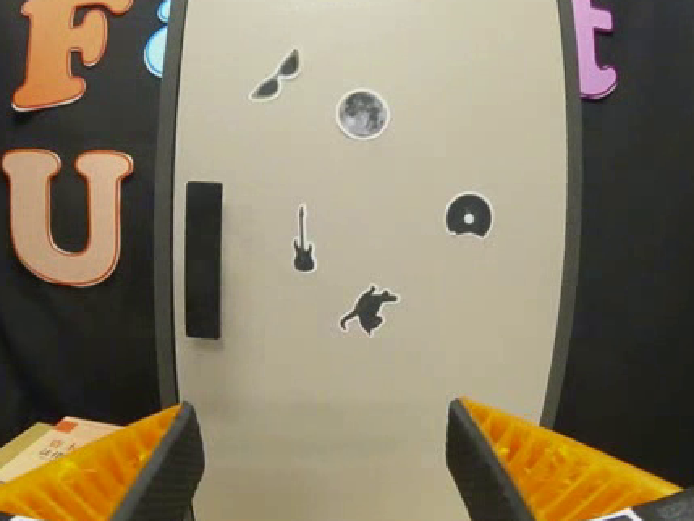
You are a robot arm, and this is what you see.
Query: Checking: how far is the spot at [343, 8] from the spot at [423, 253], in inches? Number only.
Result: 10.0
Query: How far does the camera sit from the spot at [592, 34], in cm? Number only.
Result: 101.4
